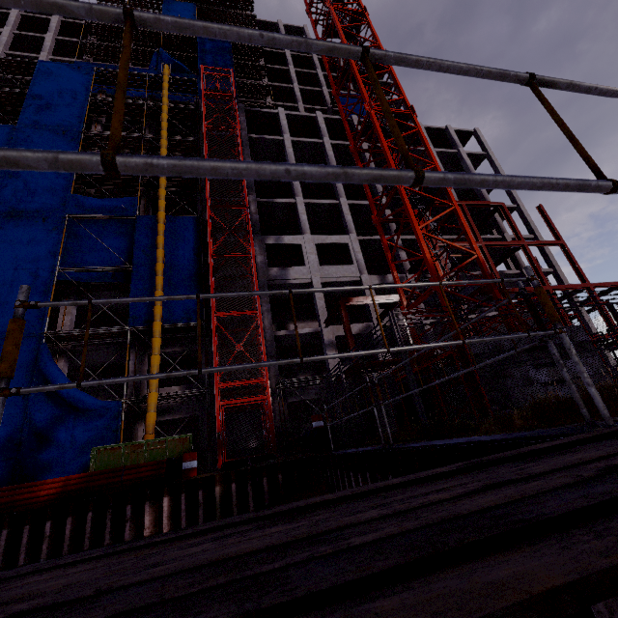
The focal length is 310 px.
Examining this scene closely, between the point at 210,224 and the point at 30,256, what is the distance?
10.2 metres

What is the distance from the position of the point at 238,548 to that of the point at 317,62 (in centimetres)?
5618

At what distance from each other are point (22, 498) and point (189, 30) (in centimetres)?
1275

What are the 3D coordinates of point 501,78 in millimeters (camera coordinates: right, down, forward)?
(645, -771, 1034)

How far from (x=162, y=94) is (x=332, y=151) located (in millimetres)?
15992

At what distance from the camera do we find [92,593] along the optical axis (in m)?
0.79

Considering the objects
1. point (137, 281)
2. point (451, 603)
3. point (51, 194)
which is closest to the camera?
point (451, 603)

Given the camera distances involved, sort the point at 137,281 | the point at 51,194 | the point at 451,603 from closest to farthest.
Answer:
1. the point at 451,603
2. the point at 137,281
3. the point at 51,194

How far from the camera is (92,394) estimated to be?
20.7 meters

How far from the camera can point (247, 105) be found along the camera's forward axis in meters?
34.6

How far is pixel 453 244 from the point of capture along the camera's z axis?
1220cm

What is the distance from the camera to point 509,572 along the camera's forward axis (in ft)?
1.77

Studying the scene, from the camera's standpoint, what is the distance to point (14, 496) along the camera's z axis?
8.78 meters

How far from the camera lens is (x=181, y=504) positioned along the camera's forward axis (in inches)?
368

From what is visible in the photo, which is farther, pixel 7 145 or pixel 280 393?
pixel 7 145

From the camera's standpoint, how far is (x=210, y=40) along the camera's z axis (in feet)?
125

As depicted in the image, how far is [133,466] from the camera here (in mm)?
9766

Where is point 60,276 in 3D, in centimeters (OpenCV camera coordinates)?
(-1447, -188, 1798)

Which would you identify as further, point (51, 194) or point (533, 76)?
point (51, 194)

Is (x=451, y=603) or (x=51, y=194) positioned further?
(x=51, y=194)

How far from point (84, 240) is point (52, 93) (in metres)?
14.0

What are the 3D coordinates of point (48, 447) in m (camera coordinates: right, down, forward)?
(-11.94, 6.36, 14.17)

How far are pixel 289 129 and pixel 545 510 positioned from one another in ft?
126
